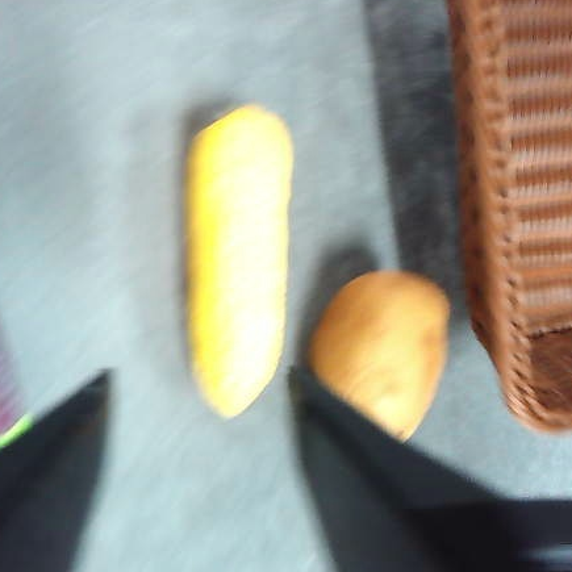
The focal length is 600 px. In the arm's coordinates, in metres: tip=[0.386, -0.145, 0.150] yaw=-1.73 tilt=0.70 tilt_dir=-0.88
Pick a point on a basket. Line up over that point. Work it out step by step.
Basket: pixel (529, 13)
Spot straight below the gripper: (46, 374)
Offset right in the image ~ 0.301 m
Offset up in the image ~ 0.229 m
Image right, in the arm's axes = (cos(yaw), sin(yaw)) = (cos(-1.73), sin(-1.73)) = (-0.159, -0.987)
Image up, in the arm's axes = (-sin(yaw), cos(yaw)) = (0.987, -0.159)
Move = offset right * image right + offset up * image up = 0.301 * (-0.159, -0.987) + 0.229 * (0.987, -0.159) = (0.178, -0.333) m
New position = tip + move = (0.386, -0.145) + (0.178, -0.333) = (0.564, -0.478) m
Distance to move = sqrt(0.178**2 + (-0.333)**2) = 0.378 m
Lined up before moving (within 0.02 m)? 0.378 >= 0.02, so no
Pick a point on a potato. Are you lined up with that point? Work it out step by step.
Potato: pixel (378, 353)
Spot straight below the gripper: (46, 374)
Offset right in the image ~ 0.145 m
Offset up in the image ~ 0.008 m
Image right, in the arm's axes = (cos(yaw), sin(yaw)) = (cos(-1.73), sin(-1.73)) = (-0.159, -0.987)
Image up, in the arm's axes = (-sin(yaw), cos(yaw)) = (0.987, -0.159)
Move = offset right * image right + offset up * image up = 0.145 * (-0.159, -0.987) + 0.008 * (0.987, -0.159) = (-0.015, -0.144) m
New position = tip + move = (0.386, -0.145) + (-0.015, -0.144) = (0.371, -0.289) m
Distance to move = sqrt((-0.015)**2 + (-0.144)**2) = 0.145 m
Lined up (within 0.02 m)? 0.145 >= 0.02, so no
